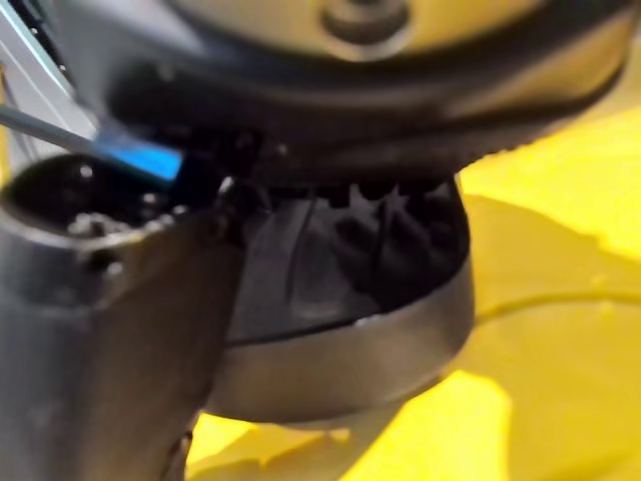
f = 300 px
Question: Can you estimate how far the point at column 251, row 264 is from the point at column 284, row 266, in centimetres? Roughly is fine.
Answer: Roughly 1 cm in a straight line.

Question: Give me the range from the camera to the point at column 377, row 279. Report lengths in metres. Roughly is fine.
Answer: It's roughly 0.08 m from the lens.

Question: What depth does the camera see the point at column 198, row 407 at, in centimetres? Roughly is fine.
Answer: Approximately 7 cm.

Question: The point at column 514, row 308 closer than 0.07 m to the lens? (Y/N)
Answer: N

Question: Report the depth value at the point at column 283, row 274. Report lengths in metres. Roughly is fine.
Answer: Somewhere near 0.08 m.

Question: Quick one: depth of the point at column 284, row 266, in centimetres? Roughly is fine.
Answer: 9 cm.

